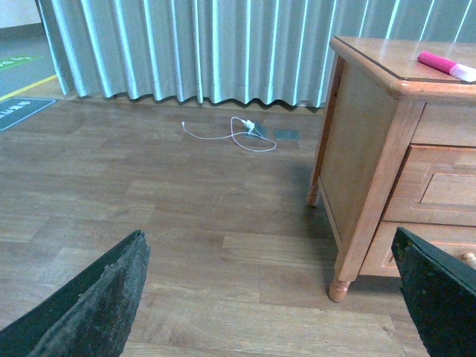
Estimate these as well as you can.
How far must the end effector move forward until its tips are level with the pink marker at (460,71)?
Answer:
Roughly 33.8cm
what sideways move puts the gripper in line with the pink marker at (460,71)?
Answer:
28.9cm right
